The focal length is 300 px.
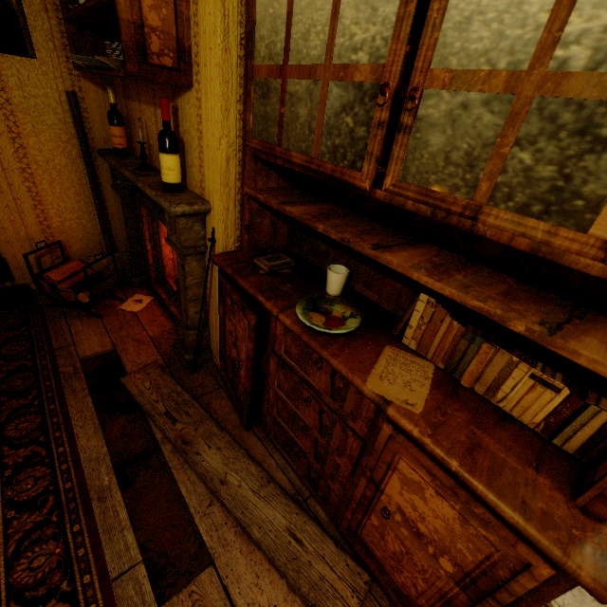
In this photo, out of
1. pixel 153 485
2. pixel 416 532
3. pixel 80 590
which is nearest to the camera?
pixel 416 532

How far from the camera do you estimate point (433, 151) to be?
849 millimetres

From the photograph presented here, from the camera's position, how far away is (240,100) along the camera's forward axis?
148 centimetres

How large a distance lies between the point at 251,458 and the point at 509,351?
142 centimetres

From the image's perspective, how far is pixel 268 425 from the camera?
185 cm

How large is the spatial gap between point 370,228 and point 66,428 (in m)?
2.02

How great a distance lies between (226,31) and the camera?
131 cm

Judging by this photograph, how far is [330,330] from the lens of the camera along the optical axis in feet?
4.18

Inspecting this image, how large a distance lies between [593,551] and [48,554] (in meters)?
1.93

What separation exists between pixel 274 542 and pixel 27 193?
10.3 ft

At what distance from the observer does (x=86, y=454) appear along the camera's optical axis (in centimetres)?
167

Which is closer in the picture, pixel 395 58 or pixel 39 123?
pixel 395 58

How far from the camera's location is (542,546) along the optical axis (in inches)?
28.7

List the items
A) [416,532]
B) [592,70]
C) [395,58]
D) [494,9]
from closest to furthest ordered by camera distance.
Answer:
[592,70] → [494,9] → [395,58] → [416,532]

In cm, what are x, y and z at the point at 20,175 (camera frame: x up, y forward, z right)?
(102, 243, -227)

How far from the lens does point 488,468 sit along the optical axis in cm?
87

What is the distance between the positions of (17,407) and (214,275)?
142 centimetres

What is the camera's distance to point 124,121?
2.56 metres

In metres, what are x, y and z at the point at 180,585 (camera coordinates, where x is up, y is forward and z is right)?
(-1.20, 1.29, -0.52)

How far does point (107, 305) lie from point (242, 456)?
1990mm

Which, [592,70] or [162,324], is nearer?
[592,70]

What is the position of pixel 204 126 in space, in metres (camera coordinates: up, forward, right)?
(0.91, 1.56, -0.51)

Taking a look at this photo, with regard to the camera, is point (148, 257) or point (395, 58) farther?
point (148, 257)
